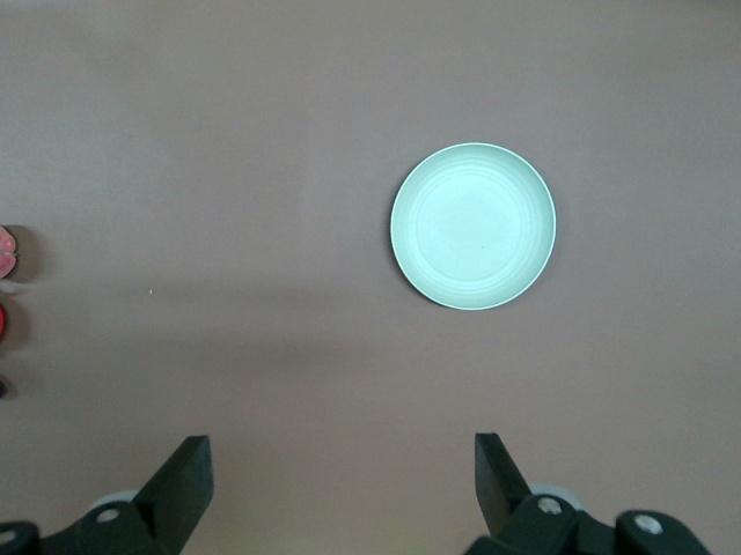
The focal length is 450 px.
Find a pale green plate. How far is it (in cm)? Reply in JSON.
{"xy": [475, 213], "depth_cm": 61.3}
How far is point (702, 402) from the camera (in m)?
0.648
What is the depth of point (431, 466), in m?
0.657
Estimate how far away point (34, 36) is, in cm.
58.6
